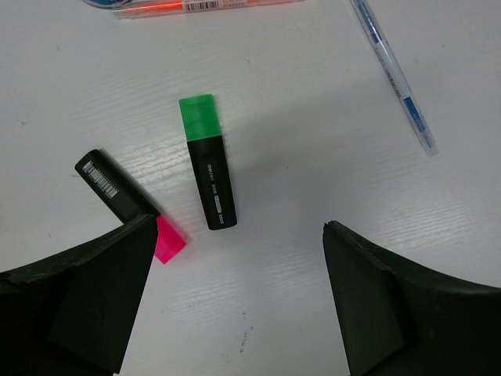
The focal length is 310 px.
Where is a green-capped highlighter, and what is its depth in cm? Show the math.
Location: (206, 145)
Edges: (196, 96), (222, 228)
Size in the image = √((222 − 196)² + (228 − 96)²) = 135 px
True size ≈ 10.3 cm
Depth = focal length × true size ÷ size in the image = 310 × 10.3 ÷ 135 = 23.7 cm
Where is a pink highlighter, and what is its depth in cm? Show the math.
Location: (115, 188)
Edges: (85, 155), (176, 254)
Size in the image = √((176 − 85)² + (254 − 155)²) = 134 px
True size ≈ 10.4 cm
Depth = focal length × true size ÷ size in the image = 310 × 10.4 ÷ 134 = 24.1 cm
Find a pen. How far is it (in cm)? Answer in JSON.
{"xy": [364, 12], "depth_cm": 23.4}
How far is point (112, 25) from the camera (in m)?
0.231
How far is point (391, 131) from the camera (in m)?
0.248
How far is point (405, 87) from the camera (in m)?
0.242
